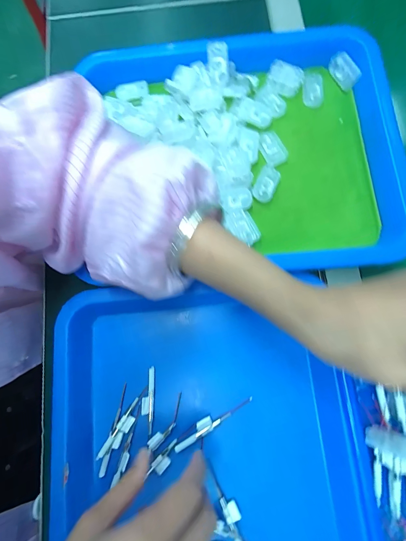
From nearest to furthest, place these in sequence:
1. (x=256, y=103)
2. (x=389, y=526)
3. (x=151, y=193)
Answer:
1. (x=151, y=193)
2. (x=389, y=526)
3. (x=256, y=103)

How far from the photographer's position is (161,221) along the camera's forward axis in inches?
5.85

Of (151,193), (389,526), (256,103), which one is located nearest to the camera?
(151,193)

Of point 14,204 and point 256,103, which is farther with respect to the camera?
point 256,103

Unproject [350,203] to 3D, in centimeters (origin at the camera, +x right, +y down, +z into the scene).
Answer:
(15.9, -7.2, 28.0)

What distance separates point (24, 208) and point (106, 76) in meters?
0.22

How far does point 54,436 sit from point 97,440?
0.04 meters

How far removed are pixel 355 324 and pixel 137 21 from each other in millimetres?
479

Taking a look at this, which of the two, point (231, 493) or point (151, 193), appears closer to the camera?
point (151, 193)

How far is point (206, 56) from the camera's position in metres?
0.28

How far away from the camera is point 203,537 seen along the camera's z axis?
0.548 feet

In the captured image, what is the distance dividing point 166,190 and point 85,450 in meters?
0.26

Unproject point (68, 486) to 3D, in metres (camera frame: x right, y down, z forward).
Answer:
(-0.123, 0.197, 0.238)

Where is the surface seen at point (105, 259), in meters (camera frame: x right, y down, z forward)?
(-0.068, -0.008, 0.183)

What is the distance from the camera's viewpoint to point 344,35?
0.914ft

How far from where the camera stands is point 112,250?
17.8cm

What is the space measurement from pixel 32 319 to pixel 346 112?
1.322ft

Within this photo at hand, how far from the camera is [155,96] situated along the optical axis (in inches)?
11.84

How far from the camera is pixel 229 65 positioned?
29.2 centimetres

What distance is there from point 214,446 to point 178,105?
1.163ft

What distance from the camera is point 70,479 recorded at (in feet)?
0.79

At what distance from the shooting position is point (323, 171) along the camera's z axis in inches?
11.24

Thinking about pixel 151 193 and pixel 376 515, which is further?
pixel 376 515
